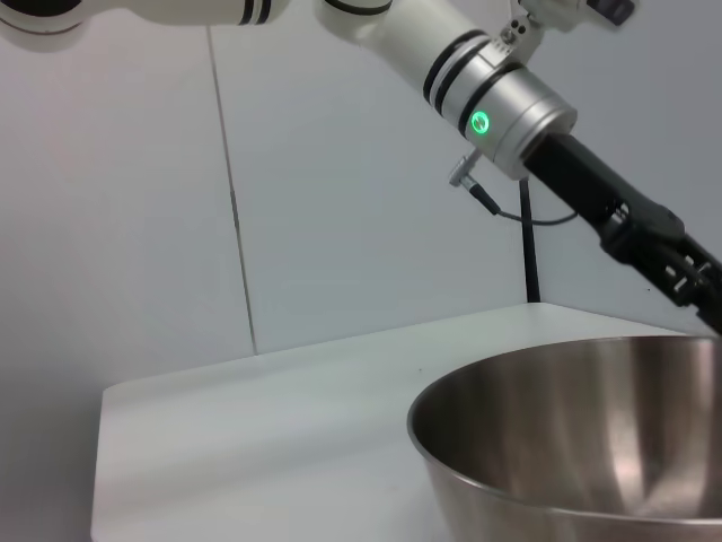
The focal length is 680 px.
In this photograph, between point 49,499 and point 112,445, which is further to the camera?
point 49,499

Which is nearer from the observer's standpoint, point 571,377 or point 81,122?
point 571,377

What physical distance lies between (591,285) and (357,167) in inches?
13.63

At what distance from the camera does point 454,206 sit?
0.94 meters

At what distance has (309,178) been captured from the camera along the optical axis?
0.86 metres

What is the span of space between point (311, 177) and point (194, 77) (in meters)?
0.18

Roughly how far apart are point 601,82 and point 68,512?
2.643 feet

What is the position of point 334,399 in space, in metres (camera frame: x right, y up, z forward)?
(-0.034, -0.126, 0.681)

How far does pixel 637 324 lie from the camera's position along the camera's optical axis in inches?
32.53

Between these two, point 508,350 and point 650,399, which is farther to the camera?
point 508,350

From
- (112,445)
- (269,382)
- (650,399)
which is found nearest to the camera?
(650,399)

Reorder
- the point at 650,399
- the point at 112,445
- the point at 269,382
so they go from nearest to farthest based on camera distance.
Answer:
the point at 650,399 → the point at 112,445 → the point at 269,382

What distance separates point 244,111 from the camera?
0.82 metres

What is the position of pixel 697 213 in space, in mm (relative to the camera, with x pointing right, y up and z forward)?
(340, 61, 714)

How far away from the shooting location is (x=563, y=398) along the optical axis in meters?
0.42

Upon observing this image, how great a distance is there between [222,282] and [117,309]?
123mm

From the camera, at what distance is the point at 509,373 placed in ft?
1.39

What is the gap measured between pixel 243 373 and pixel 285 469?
0.917 feet

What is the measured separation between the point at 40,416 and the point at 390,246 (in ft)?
1.53

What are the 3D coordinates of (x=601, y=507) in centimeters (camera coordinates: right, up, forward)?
(13.4, -13.5, 39.7)

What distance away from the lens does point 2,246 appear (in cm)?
75.1

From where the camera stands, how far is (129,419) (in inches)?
27.29

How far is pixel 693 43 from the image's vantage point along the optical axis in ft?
2.23
